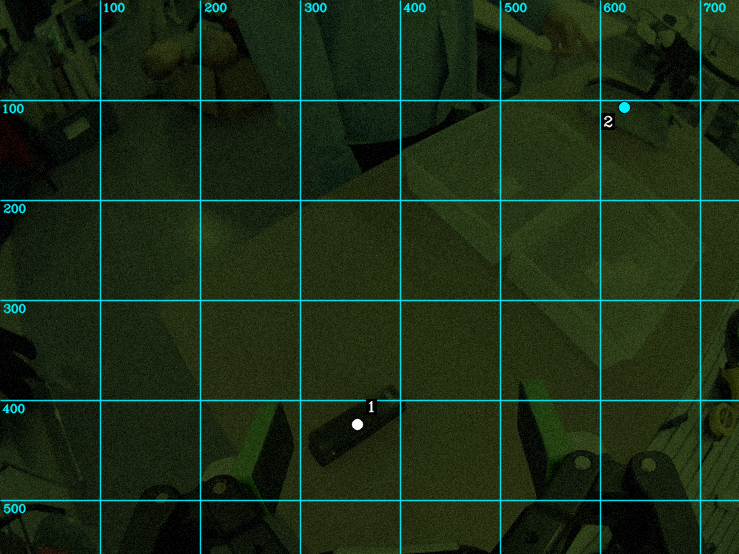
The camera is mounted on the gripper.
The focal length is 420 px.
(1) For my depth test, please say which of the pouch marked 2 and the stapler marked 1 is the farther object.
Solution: The pouch.
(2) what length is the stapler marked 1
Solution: 11.8 cm.
